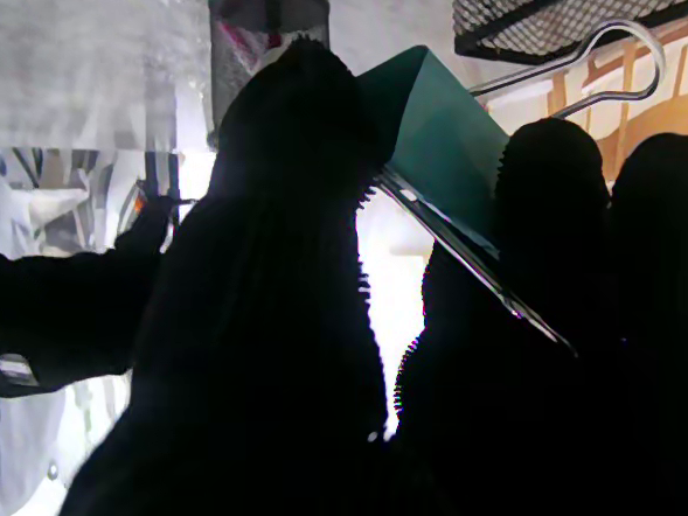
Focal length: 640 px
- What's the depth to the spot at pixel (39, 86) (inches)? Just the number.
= 25.8
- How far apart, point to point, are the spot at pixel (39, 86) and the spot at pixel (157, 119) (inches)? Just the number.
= 5.9
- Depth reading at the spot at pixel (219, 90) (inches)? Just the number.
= 17.2
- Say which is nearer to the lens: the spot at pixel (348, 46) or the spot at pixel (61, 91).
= spot at pixel (348, 46)
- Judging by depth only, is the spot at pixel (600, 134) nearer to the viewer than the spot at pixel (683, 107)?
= No
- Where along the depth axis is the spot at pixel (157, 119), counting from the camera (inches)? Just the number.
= 31.0
